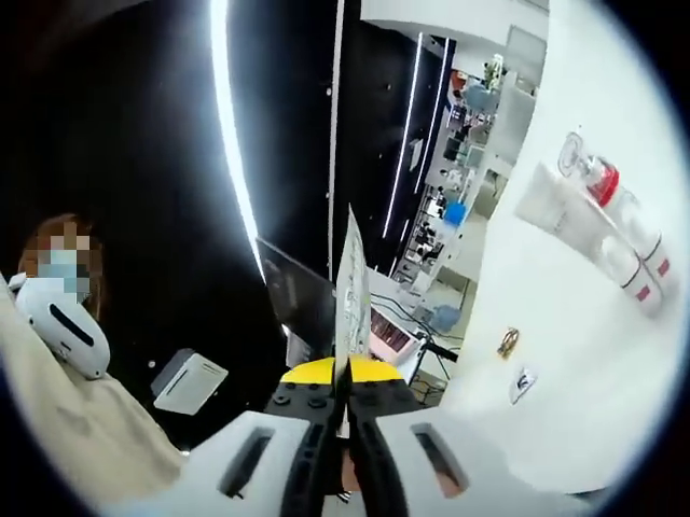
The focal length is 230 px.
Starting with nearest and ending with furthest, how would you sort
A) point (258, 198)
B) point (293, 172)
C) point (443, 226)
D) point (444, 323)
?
1. point (258, 198)
2. point (293, 172)
3. point (443, 226)
4. point (444, 323)

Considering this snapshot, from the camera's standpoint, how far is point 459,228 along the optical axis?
2.48 metres

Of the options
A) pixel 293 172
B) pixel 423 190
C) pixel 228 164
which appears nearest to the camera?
pixel 228 164

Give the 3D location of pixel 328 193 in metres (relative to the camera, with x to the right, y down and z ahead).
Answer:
(-0.220, -0.949, 3.248)

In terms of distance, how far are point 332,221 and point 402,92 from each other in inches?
114.75

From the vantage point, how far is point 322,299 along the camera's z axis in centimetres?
70.5

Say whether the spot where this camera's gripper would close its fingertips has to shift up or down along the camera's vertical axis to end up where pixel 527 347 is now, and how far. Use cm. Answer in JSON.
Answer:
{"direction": "down", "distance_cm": 10.1}

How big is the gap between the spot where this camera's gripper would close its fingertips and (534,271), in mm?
471

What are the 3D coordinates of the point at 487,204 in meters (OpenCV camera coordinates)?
(2.058, -0.764, 2.697)

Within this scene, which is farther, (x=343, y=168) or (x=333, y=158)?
(x=343, y=168)

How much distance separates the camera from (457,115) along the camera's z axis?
3510mm

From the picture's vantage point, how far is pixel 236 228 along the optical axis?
2.17 metres

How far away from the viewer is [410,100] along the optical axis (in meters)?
3.71

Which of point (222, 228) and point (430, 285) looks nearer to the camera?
point (222, 228)

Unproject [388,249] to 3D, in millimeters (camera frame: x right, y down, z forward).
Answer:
(1229, -226, 6067)

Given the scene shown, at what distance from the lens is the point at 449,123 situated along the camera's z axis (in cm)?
386.4

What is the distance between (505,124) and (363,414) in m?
1.31

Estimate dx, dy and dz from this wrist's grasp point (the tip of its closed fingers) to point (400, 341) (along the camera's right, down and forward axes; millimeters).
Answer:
(190, 242, 615)

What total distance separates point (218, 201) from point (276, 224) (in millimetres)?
934

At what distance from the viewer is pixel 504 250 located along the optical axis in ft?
2.09

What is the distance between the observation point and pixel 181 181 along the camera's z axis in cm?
147.7

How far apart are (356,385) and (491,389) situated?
0.43 m

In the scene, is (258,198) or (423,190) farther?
(423,190)

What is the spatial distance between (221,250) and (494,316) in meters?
2.35

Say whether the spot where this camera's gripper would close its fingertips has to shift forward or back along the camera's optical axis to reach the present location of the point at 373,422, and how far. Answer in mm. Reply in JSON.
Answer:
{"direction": "back", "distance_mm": 70}

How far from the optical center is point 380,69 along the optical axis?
8.666 ft

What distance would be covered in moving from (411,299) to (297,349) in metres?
2.77
